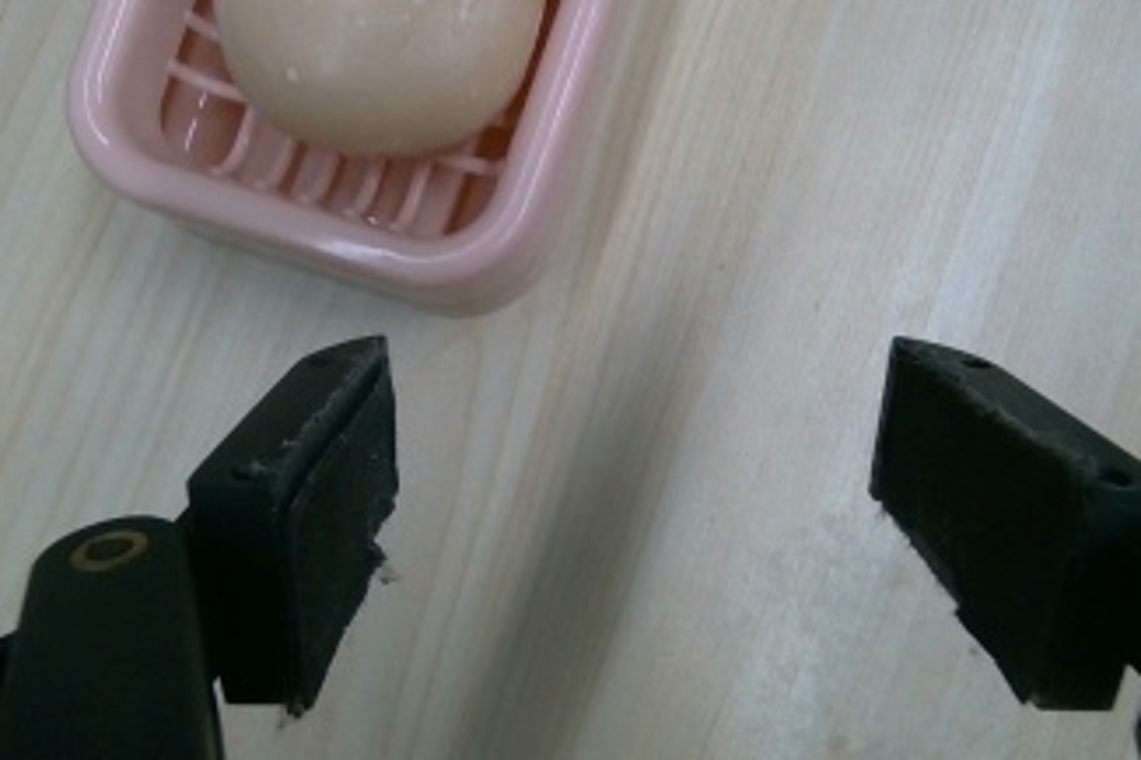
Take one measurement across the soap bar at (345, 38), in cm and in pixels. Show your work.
Physical size ≈ 5.0 cm
Edge pixels: (222, 38), (533, 38)
Size in pixels = 533 - 222 = 311 px
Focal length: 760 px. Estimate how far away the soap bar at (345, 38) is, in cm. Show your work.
Distance from the camera = focal length · physical size / size in pixels = 760 · 5.0 / 311 = 12.2 cm
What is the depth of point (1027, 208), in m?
0.158
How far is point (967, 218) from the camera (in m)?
0.158
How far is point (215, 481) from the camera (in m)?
0.066
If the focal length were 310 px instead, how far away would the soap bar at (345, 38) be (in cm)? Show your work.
Distance from the camera = focal length · physical size / size in pixels = 310 · 5.0 / 311 = 5.0 cm
